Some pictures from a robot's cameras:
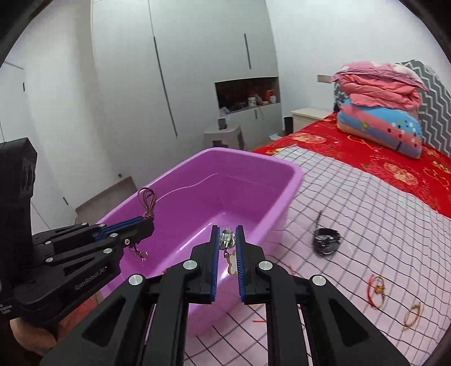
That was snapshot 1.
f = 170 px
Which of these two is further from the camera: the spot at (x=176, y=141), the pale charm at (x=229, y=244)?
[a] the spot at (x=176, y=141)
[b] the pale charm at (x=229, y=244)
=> a
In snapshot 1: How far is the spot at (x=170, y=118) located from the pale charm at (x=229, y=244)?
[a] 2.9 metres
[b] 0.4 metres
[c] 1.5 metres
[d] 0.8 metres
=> c
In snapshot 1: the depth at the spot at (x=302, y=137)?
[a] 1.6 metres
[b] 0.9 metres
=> b
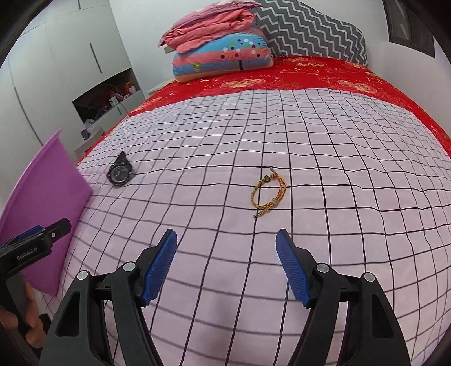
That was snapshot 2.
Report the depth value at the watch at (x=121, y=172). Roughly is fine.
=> 0.3 metres.
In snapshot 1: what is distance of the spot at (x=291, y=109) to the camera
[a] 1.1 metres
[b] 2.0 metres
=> b
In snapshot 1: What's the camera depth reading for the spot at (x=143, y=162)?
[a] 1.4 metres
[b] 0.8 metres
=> a
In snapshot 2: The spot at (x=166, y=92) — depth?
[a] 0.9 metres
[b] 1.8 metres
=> a
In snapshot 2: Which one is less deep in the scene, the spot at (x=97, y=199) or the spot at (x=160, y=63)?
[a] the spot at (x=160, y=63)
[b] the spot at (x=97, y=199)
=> b
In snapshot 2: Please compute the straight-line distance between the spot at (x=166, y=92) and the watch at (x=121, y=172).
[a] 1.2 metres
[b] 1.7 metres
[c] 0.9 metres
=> c
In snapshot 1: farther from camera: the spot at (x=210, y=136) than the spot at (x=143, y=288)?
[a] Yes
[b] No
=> a
